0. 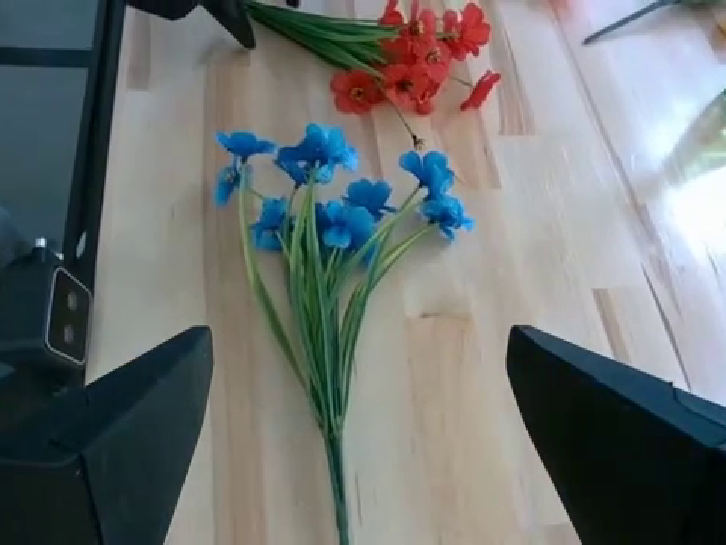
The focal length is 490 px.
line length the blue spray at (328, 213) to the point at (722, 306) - 27.9 cm
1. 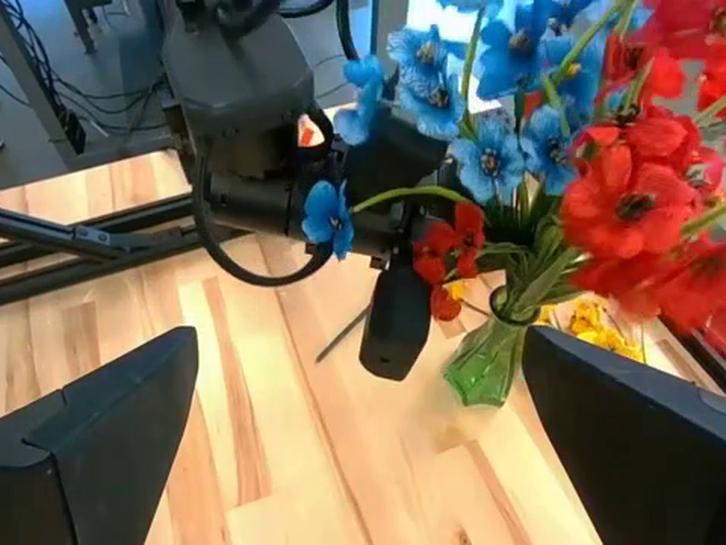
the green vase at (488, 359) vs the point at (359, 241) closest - the point at (359, 241)
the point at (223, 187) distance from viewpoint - 26.5 cm
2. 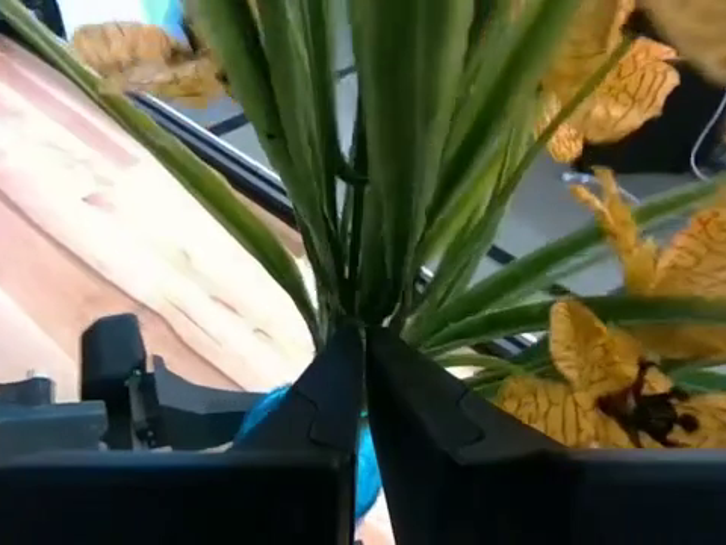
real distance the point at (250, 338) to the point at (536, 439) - 27.6 cm
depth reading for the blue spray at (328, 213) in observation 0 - 28.5 cm
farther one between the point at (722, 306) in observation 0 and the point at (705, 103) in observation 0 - the point at (705, 103) in observation 0
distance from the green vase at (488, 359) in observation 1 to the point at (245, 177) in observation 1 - 24.2 cm
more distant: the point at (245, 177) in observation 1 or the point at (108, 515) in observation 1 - the point at (245, 177) in observation 1
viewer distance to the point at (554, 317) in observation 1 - 50.6 cm
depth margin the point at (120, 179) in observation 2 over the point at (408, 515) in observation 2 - 31.8 cm
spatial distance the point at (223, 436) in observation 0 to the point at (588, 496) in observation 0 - 21.3 cm
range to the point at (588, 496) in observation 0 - 8.4 cm
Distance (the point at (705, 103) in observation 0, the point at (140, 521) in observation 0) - 52.0 cm
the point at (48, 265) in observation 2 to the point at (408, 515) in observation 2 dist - 33.9 cm
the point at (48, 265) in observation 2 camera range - 32.5 cm
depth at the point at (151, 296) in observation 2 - 32.6 cm
